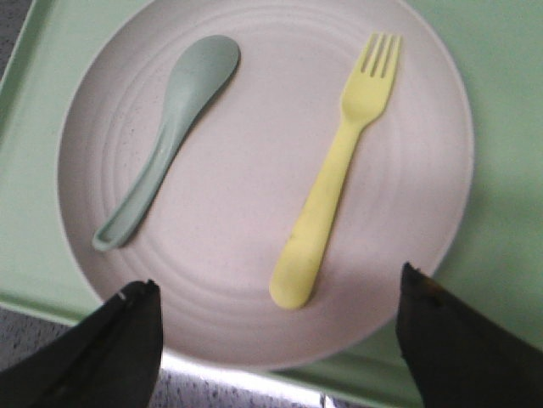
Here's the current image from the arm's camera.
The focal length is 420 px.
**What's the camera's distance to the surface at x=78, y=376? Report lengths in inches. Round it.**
The depth is 3 inches.

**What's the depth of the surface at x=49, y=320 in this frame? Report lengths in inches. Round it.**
10 inches or so.

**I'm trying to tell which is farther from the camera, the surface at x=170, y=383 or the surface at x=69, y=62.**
The surface at x=69, y=62 is further.

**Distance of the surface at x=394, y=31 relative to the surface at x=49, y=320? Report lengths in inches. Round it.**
Best guess: 10 inches.

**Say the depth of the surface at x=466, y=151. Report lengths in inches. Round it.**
Maybe 8 inches.

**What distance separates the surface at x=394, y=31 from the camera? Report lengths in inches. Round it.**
Depth: 9 inches.

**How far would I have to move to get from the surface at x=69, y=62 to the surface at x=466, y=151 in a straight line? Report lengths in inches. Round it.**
Around 10 inches.

